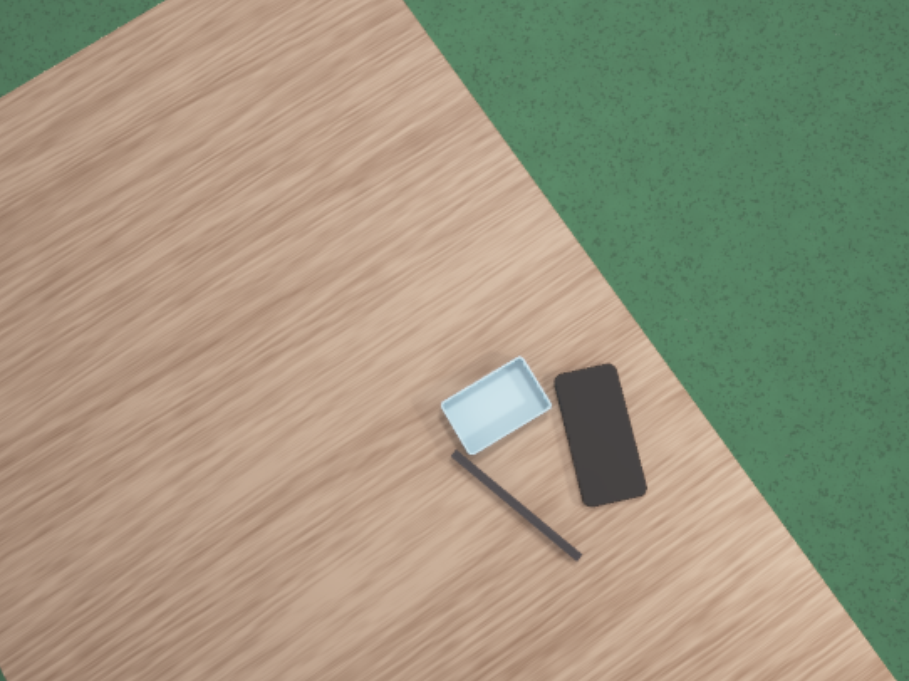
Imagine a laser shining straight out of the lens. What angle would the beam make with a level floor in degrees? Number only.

81

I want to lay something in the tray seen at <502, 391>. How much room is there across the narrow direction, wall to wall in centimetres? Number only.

6.0

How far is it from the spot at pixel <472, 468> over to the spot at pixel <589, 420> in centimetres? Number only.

13.3

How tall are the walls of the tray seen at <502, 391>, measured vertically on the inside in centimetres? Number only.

1.4

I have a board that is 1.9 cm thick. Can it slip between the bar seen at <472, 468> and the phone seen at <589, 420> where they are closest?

Yes

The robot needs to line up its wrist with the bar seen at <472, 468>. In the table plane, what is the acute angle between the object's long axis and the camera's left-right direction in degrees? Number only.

39

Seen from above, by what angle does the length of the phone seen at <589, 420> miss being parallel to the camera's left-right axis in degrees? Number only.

78

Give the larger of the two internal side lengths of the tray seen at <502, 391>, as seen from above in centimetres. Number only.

9.6

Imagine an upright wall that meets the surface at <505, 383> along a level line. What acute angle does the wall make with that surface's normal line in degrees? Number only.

0

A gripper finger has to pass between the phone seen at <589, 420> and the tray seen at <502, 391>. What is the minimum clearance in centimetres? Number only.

0.9

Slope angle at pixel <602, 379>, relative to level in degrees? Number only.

0

